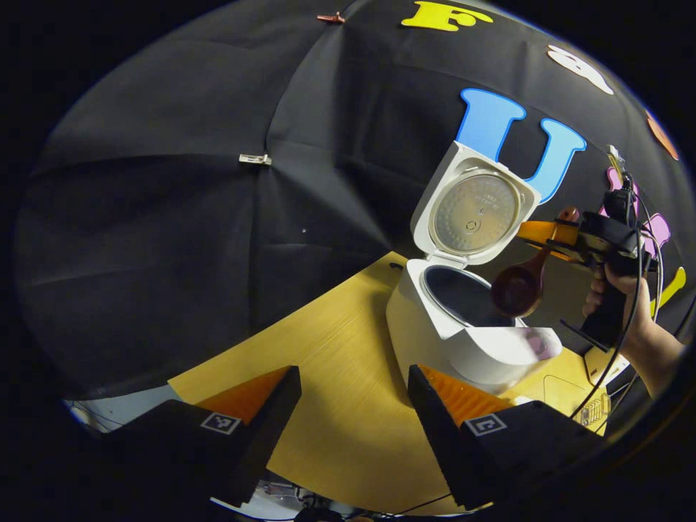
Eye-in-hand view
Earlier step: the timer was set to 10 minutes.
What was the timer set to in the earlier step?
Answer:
The timer was set to 10 minutes.
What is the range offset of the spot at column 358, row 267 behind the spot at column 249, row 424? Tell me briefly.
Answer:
It's 797 millimetres farther away.
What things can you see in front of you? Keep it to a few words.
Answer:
Rice cooker, ladle, table, black cloth, colourful letters, clips, a hand-held gripper
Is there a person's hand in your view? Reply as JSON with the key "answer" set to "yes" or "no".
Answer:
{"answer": "yes"}
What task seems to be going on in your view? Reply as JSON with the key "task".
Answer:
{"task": "using a ladle at an open rice cooker"}
